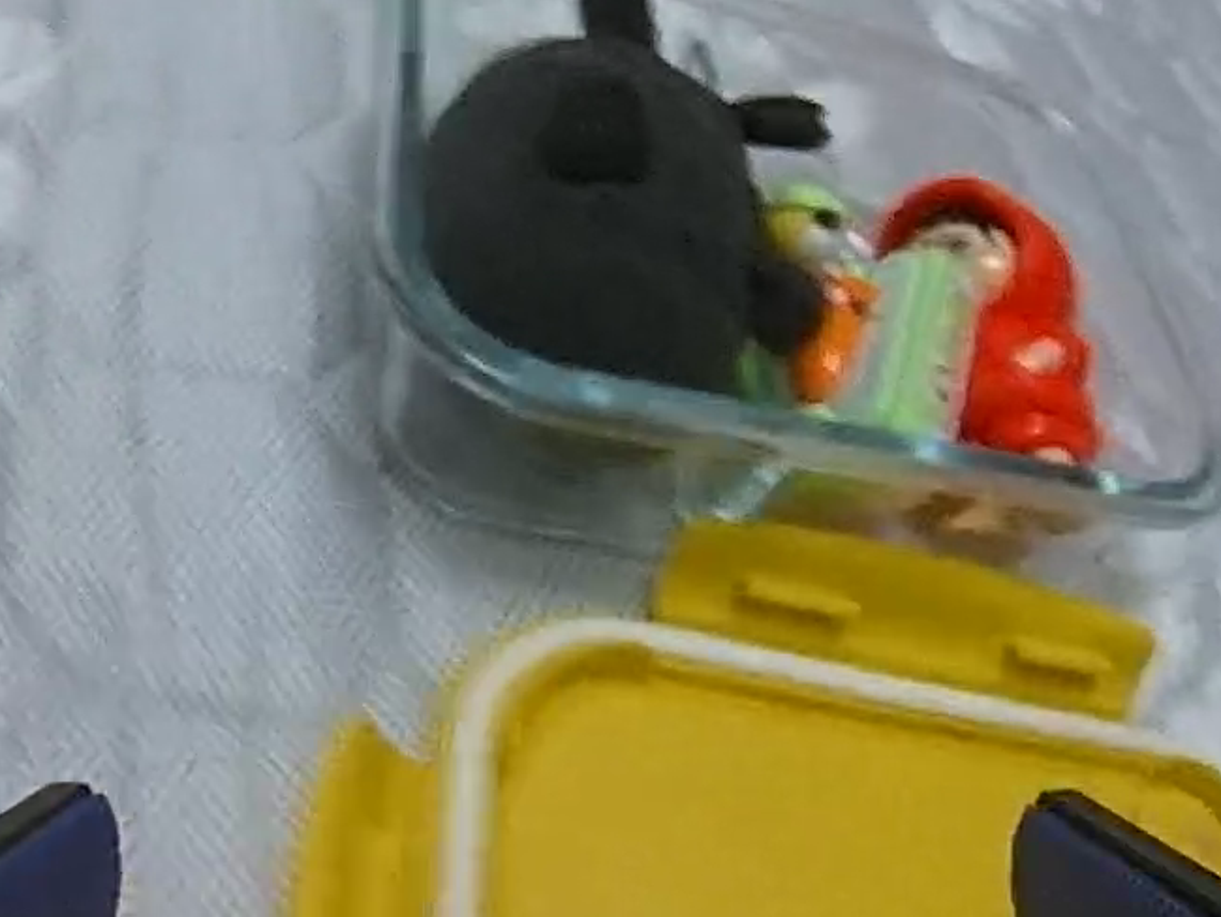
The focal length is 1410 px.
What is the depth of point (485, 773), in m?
0.233
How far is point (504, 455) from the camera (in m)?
0.286
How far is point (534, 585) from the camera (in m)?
0.270
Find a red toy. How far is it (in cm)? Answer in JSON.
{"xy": [1032, 359], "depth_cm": 29.5}
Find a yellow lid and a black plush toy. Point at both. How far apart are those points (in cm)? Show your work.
Yellow lid: at (677, 910), depth ≈ 23.2 cm
Black plush toy: at (594, 222), depth ≈ 24.7 cm
Gap in the image plane ≈ 12.0 cm
Depth gap = 24.7 - 23.2 = 1.5 cm
Distance = √(gap in the image plane² + depth gap²) = √(12.0² + 1.5²) = 12.1 cm
